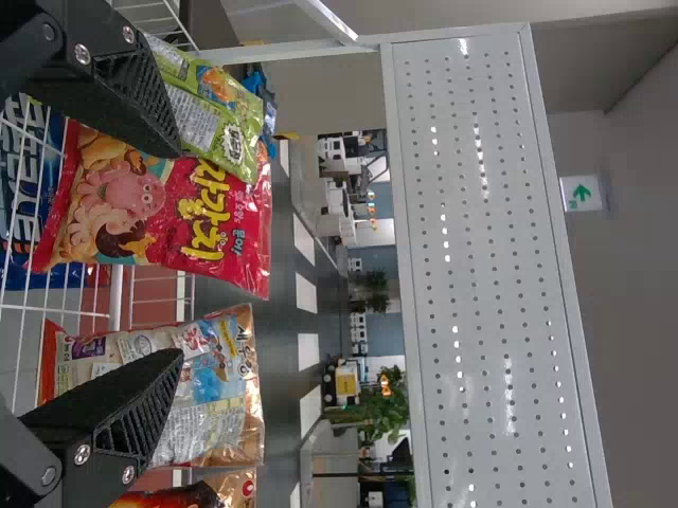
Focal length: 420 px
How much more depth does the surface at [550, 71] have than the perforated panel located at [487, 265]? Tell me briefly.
The gap is 61.9 inches.
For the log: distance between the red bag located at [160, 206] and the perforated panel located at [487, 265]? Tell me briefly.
I get 13.9 inches.
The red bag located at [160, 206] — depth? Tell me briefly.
Around 16.5 inches.
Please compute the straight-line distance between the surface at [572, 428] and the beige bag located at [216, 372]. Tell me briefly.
About 14.4 inches apart.
